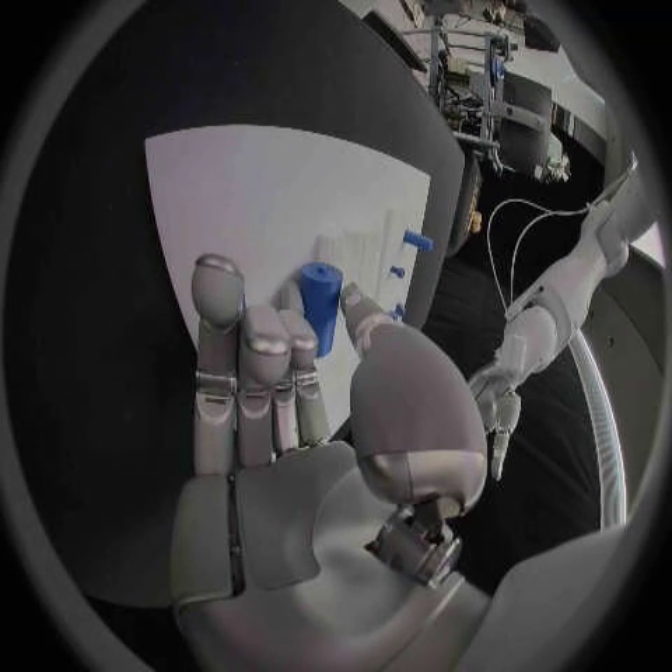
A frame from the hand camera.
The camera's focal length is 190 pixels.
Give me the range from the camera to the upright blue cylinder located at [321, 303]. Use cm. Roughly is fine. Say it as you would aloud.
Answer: thirteen centimetres
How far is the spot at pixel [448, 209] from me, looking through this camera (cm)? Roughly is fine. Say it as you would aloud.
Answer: forty-four centimetres
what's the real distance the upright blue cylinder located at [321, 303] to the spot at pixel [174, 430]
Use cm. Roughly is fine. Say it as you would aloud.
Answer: fourteen centimetres
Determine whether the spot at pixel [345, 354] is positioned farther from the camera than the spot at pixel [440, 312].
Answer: no
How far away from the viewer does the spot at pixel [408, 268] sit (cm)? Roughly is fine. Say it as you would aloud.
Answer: thirty-two centimetres
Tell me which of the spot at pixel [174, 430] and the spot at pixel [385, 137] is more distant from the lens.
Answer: the spot at pixel [385, 137]
